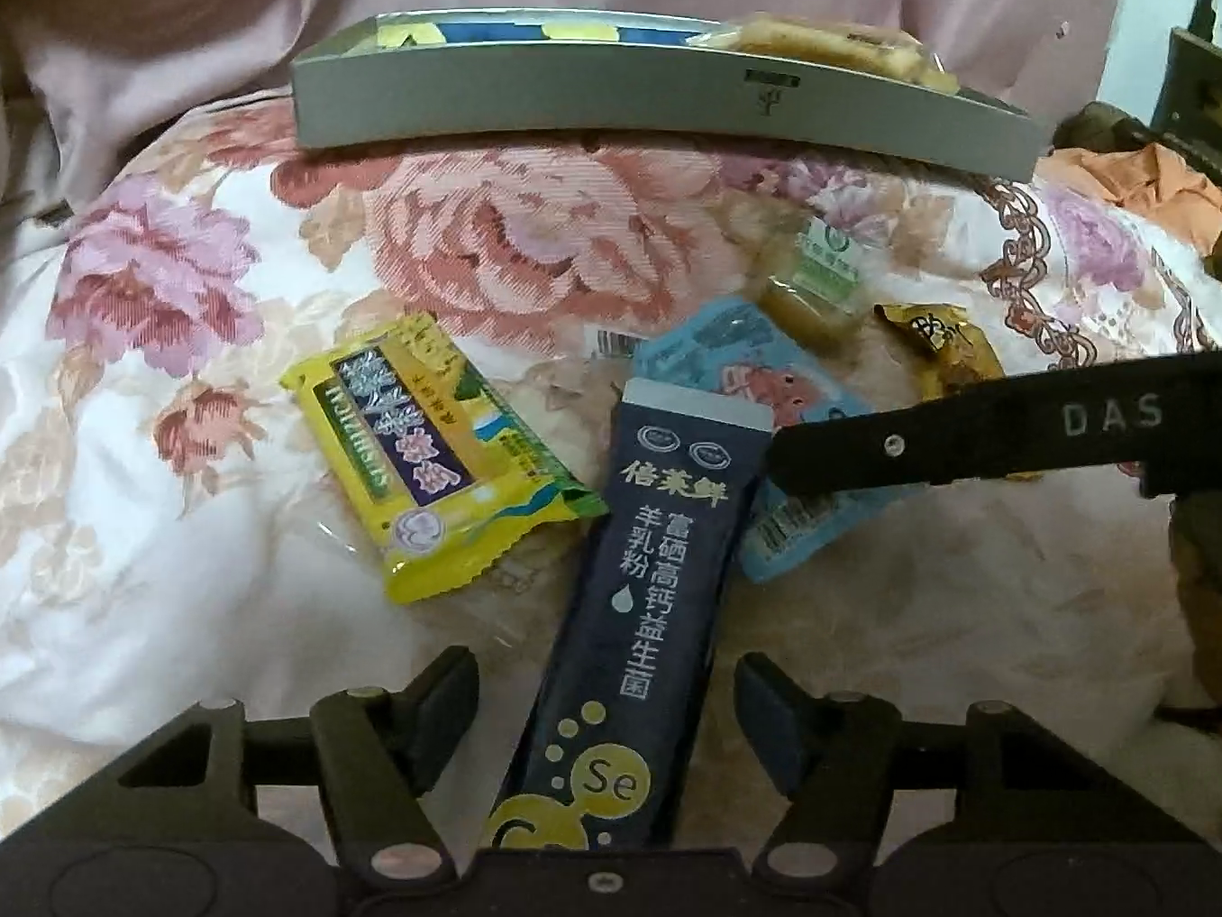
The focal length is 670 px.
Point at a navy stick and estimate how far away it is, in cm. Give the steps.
Location: (644, 595)
Opposite edges: (569, 609), (712, 645)
Span in the image = √((712 - 569)² + (645 - 609)²) = 147 px
Actual span ≈ 3.1 cm
Distance from the camera = focal length × actual span / span in the image = 670 × 3.1 / 147 = 14.1 cm
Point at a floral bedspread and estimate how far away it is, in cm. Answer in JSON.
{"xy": [176, 461], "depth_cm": 19.2}
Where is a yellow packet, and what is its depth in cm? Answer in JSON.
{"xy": [437, 461], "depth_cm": 16.5}
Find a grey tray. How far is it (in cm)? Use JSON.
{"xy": [598, 109], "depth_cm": 22.1}
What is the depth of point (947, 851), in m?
0.056
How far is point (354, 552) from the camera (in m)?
0.180
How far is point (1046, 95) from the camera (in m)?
0.643
